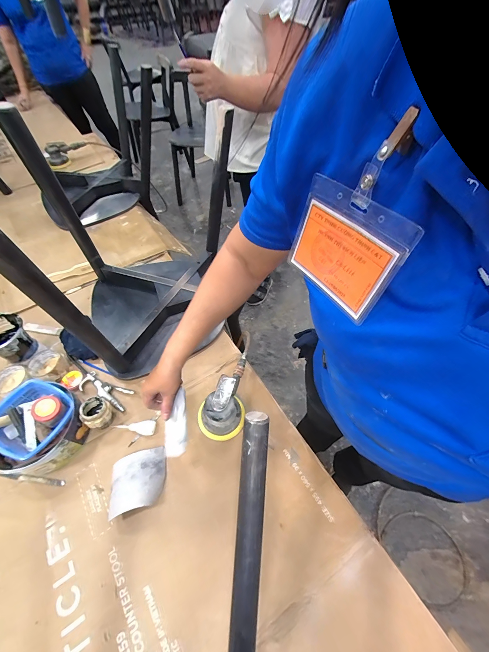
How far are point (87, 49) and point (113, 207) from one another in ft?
4.870

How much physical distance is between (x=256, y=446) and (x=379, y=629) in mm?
421

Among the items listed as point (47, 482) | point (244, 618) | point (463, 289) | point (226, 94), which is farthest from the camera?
point (226, 94)

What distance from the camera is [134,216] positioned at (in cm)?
112.5

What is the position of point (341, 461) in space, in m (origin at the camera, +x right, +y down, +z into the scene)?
(0.421, 0.585, 1.127)

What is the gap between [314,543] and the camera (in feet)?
1.724

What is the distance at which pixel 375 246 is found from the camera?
7.48 inches

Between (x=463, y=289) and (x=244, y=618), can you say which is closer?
(x=463, y=289)

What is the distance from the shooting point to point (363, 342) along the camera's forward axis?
22.1 cm

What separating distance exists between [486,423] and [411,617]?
0.550m

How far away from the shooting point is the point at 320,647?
0.445 metres

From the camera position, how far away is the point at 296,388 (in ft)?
4.425

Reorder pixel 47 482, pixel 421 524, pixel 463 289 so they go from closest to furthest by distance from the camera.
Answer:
pixel 463 289 → pixel 47 482 → pixel 421 524

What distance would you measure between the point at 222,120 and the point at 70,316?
1.920 ft

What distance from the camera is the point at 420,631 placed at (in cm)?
45.3

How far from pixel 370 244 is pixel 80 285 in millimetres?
987

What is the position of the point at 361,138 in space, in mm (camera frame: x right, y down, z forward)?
(81, -130, 181)

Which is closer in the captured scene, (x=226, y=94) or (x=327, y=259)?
(x=327, y=259)

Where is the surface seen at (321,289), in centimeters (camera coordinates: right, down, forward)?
(7.1, -3.4, 24.3)

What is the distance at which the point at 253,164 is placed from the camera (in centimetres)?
106.9

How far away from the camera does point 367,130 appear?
178 millimetres

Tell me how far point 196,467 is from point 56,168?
163.4 centimetres

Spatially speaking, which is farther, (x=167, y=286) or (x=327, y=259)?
(x=167, y=286)
